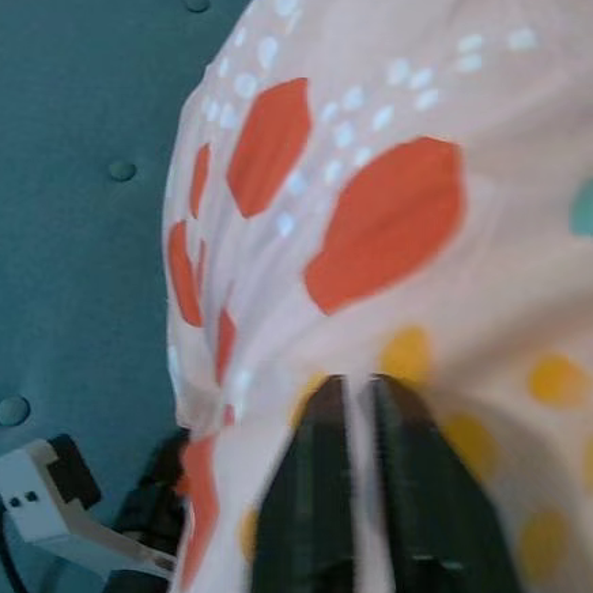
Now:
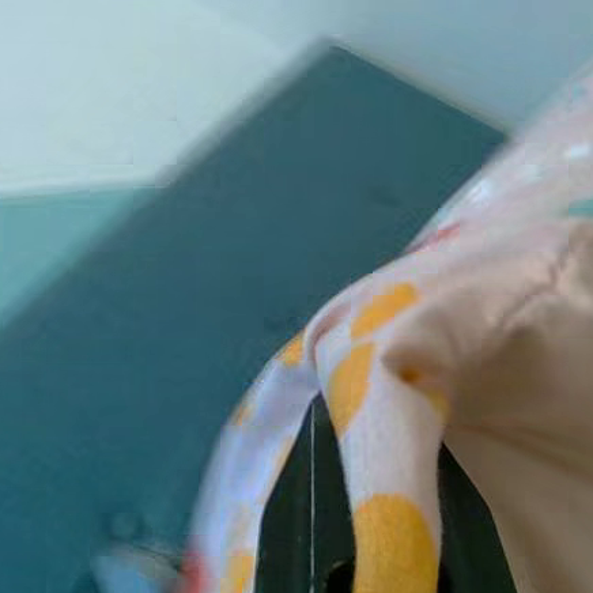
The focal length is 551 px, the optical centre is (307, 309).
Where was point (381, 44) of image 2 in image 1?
out of view
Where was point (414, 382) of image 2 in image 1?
moved
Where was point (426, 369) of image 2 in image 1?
moved
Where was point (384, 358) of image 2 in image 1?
moved
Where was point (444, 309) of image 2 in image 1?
moved
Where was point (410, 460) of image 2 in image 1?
moved
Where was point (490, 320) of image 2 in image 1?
moved
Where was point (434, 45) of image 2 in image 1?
out of view
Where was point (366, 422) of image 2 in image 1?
moved
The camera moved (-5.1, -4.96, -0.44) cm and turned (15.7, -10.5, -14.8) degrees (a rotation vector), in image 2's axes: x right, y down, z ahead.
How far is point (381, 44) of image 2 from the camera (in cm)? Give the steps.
In image 1: out of view, so can't triangulate
Estimated depth ≈ 94.6 cm
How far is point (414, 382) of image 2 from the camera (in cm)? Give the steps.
In image 1: it moved, so can't triangulate
Estimated depth ≈ 7.4 cm
